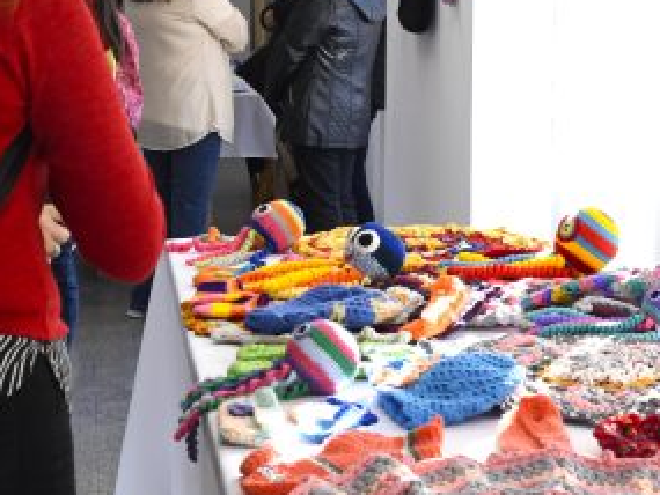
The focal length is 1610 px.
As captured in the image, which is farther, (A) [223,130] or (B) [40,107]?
(A) [223,130]

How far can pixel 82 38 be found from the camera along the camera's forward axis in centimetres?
129

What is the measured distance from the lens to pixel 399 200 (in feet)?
15.8

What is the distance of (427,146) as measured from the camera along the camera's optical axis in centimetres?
441

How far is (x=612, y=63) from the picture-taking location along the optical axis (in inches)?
134

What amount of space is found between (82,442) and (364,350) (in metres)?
2.14

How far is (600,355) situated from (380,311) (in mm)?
345

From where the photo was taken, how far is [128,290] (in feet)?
20.0

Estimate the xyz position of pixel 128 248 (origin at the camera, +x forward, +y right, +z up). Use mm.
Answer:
(1375, -173, -1)

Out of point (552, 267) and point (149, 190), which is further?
point (552, 267)

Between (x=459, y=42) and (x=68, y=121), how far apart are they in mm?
2803

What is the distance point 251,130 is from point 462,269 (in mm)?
3986

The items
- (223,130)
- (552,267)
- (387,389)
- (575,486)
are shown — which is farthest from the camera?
(223,130)

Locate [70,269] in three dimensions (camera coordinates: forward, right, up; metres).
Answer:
(3.83, -0.62, -0.05)

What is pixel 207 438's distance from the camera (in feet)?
5.73

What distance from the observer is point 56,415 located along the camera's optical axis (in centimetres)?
139

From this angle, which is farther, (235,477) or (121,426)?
(121,426)

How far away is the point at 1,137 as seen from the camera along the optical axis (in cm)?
128

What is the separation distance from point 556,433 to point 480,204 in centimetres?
233

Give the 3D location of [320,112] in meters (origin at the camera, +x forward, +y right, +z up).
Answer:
(5.46, -0.03, 0.46)

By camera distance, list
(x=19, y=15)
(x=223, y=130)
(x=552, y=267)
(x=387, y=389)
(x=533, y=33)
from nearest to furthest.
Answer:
1. (x=19, y=15)
2. (x=387, y=389)
3. (x=552, y=267)
4. (x=533, y=33)
5. (x=223, y=130)

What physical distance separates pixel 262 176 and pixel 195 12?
1.99 metres

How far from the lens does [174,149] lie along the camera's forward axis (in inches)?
206
